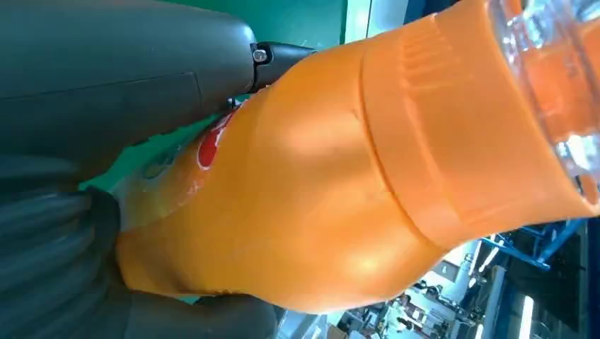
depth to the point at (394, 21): 90.8 centimeters
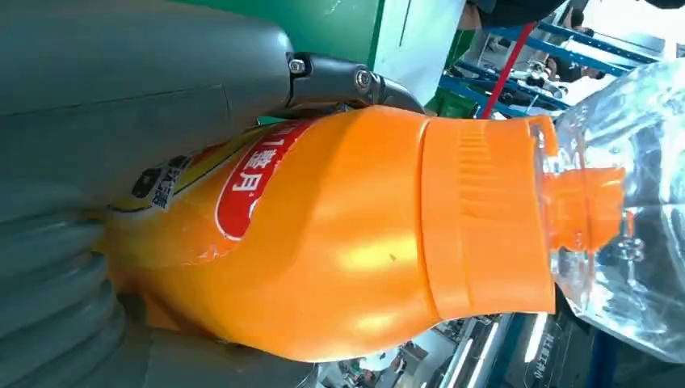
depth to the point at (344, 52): 64.6 centimeters
